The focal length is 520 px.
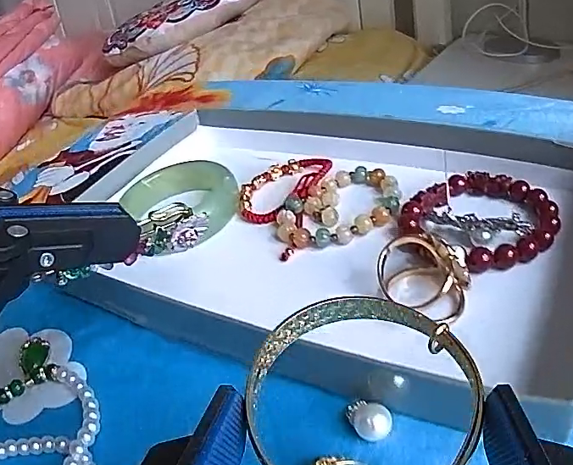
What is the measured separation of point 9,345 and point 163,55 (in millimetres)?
825

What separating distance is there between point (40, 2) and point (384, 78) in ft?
3.07

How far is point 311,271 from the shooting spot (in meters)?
0.26

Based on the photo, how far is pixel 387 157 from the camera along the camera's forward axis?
1.043ft

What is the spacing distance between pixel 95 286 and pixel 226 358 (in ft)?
0.26

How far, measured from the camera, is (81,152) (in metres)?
0.46

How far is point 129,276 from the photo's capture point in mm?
286

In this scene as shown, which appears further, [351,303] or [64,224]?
[64,224]

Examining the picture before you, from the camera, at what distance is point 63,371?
0.23 metres

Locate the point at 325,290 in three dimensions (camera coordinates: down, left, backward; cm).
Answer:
(2.7, -1.8, -24.3)

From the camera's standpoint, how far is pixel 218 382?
0.706ft

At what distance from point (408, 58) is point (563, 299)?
85.4 cm

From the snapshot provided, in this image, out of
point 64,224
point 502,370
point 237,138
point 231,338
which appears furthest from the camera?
point 237,138

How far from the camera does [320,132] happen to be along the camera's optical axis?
0.34 m

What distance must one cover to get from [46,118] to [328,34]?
0.70m

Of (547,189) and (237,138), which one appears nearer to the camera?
(547,189)

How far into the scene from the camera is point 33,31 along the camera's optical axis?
112.5 centimetres

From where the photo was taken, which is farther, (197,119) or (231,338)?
(197,119)

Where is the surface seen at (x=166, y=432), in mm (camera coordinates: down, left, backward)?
(80, 51, -199)

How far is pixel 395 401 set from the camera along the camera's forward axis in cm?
17.7

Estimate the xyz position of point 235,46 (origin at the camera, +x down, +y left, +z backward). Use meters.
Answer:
(-0.348, 0.103, -0.937)

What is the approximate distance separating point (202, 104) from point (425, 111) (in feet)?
0.70

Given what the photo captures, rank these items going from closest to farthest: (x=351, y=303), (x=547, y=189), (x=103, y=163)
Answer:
(x=351, y=303), (x=547, y=189), (x=103, y=163)
